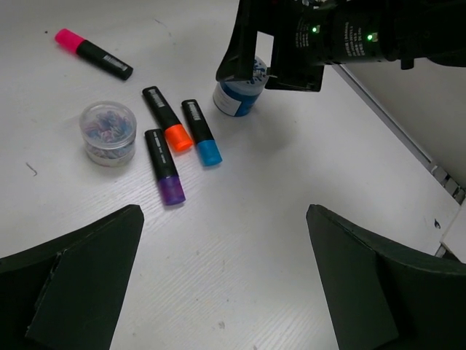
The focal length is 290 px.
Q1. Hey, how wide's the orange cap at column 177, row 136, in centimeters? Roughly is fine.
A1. 3cm

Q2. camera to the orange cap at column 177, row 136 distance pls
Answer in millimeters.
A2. 379mm

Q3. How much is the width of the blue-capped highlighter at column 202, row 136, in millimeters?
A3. 25mm

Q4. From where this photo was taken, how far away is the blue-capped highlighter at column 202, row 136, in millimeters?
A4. 389mm

